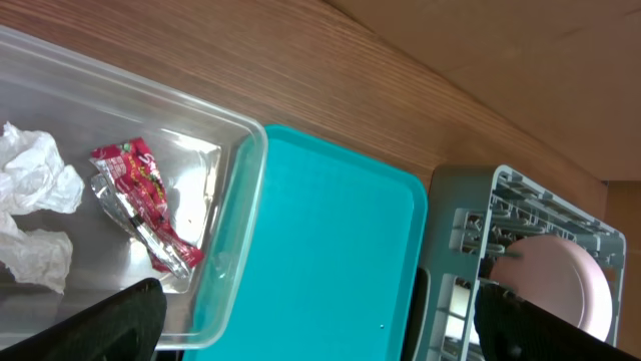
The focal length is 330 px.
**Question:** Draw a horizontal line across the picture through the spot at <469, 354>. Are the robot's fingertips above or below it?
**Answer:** above

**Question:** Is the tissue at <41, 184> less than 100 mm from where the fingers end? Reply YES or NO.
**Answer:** NO

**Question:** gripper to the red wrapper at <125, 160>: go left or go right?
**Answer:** left

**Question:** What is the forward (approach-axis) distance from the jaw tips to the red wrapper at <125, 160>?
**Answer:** 19.3 cm

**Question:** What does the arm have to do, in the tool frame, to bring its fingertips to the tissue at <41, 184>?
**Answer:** left 22.7 cm, down 4.5 cm, forward 16.3 cm

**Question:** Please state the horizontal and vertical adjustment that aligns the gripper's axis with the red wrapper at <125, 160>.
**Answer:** left 17.2 cm, down 3.7 cm

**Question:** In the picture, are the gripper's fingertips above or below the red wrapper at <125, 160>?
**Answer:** below

